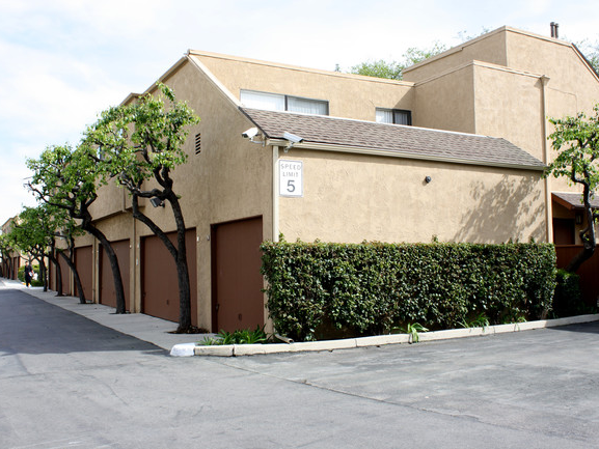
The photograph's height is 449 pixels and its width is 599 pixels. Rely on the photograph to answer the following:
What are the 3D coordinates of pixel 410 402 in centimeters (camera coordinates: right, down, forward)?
(132, 212, 681)

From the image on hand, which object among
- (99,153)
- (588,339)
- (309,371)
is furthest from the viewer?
(99,153)

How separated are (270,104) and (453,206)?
23.1 feet

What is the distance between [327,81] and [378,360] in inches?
454

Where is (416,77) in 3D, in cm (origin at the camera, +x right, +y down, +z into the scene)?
(472, -593, 2306)

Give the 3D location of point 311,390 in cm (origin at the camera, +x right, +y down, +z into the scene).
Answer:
(17, 222, 766)

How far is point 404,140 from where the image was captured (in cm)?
1436

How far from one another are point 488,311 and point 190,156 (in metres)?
9.07

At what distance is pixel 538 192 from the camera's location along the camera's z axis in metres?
15.9

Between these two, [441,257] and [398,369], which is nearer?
[398,369]

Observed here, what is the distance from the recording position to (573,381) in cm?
787

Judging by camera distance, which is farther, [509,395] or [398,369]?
[398,369]

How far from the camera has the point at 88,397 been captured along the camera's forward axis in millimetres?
7588

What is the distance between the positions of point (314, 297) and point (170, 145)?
5.36m

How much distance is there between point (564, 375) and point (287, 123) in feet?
25.1

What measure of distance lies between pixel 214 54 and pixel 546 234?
35.8 ft

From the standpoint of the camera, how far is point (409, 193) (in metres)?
13.5

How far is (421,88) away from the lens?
2017 cm

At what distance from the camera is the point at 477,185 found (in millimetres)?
14666

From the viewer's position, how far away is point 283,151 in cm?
1186

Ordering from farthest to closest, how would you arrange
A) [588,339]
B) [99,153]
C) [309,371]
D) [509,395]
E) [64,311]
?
[64,311] → [99,153] → [588,339] → [309,371] → [509,395]

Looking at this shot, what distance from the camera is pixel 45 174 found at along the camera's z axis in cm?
2127

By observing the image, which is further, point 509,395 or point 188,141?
point 188,141
